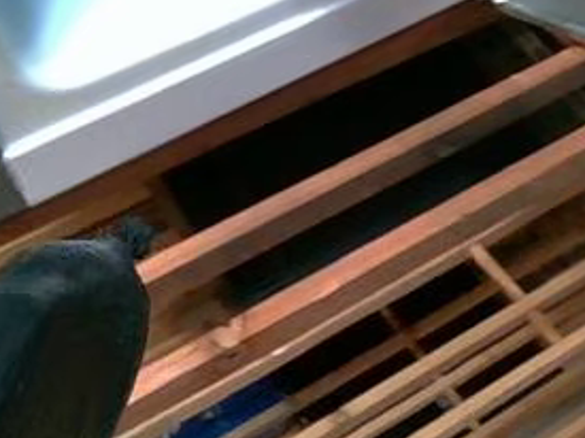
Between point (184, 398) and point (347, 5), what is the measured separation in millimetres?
118

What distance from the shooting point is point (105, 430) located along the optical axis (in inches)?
3.72

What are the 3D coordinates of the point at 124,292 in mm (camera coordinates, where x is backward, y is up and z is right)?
(-95, -8, -18)

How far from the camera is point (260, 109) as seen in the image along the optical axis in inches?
10.28

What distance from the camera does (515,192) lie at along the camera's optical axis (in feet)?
0.777

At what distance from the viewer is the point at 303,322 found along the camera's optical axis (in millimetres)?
228

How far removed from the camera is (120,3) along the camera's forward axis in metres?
0.241

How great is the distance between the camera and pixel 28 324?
0.074 m

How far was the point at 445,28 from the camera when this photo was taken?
27.9 centimetres

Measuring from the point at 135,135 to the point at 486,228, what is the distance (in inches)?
3.95

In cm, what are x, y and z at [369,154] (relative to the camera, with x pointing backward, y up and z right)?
(-24.8, 1.9, 2.2)

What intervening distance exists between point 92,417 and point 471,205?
0.163 metres

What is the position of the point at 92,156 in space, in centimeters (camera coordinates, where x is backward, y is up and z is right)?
(-23.8, 1.7, -5.4)

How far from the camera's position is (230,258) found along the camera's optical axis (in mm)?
241

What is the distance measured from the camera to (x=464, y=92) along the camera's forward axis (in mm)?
296
